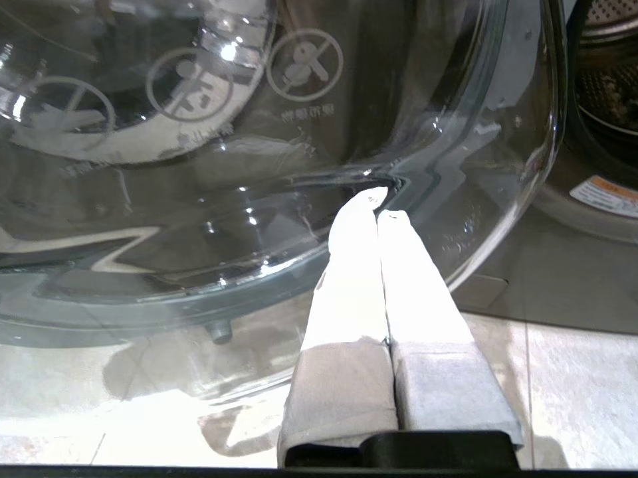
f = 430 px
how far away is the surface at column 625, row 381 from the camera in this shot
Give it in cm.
76.4
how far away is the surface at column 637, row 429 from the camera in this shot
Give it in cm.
71.8
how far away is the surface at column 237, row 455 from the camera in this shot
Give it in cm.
70.6
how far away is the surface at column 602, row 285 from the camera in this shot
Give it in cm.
67.6
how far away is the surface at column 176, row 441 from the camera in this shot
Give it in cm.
71.9
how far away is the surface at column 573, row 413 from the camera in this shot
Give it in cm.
73.4
